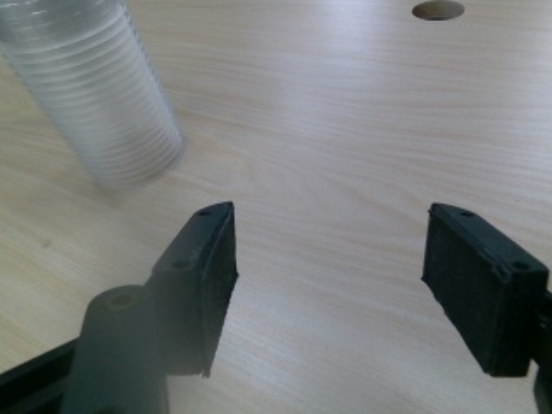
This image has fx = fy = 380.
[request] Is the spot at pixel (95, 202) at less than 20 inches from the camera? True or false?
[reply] true
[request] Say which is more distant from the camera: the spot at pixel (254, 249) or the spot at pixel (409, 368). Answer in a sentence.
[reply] The spot at pixel (254, 249) is deeper.
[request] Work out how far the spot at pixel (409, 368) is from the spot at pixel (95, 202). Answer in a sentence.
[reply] That's roughly 8.4 inches.
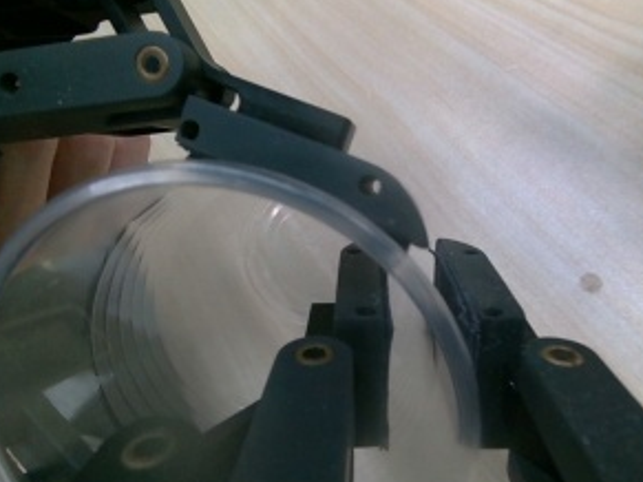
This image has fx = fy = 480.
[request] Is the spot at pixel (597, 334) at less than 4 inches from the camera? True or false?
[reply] false
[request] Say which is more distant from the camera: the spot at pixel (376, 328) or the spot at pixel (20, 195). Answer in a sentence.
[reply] The spot at pixel (20, 195) is deeper.
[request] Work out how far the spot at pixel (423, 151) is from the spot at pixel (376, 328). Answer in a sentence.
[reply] That's roughly 5.4 inches.
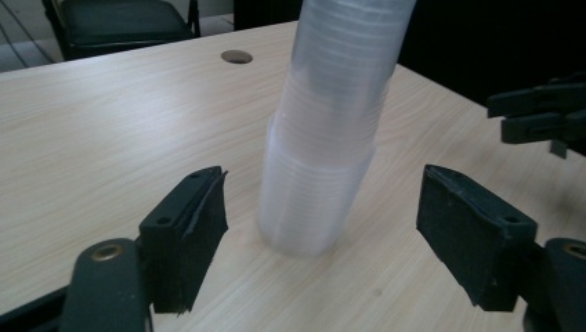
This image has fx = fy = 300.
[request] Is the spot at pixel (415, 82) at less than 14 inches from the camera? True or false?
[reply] false
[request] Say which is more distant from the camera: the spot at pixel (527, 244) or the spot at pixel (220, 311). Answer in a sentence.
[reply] The spot at pixel (220, 311) is deeper.
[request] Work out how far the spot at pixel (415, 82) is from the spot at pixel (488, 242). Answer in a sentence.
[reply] That's roughly 19.5 inches.
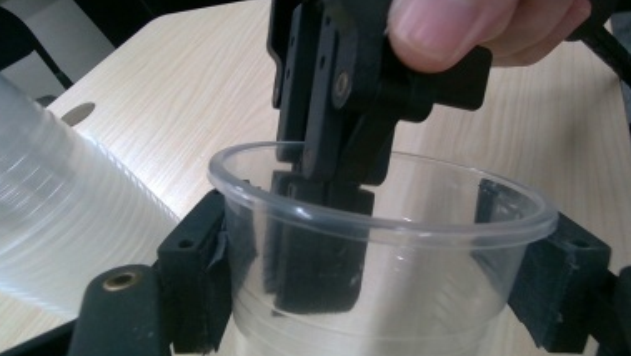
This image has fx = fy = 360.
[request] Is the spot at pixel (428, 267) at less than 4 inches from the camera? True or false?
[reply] true
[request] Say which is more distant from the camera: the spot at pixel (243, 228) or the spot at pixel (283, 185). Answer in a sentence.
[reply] The spot at pixel (283, 185) is deeper.
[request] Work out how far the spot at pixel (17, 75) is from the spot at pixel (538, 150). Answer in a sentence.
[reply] That's roughly 64.9 inches.
